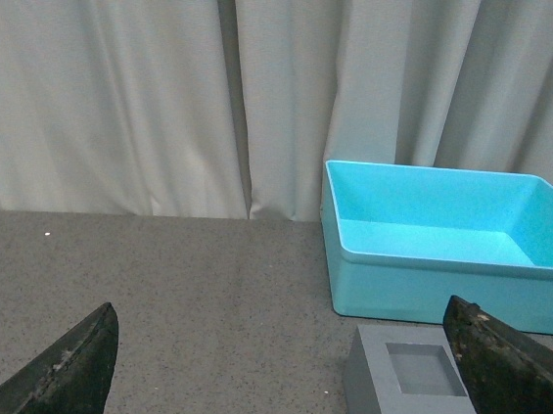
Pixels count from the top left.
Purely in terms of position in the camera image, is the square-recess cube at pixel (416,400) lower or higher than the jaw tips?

lower

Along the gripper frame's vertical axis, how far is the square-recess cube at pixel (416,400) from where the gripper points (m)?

down: 0.184 meters

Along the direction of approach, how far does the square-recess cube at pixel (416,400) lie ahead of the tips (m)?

roughly 0.114 meters

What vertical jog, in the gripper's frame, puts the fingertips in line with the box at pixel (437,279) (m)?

down: 0.177 meters

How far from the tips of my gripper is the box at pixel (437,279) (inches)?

roughly 14.8 inches

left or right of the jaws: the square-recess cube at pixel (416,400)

right

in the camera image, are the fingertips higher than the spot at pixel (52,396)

yes

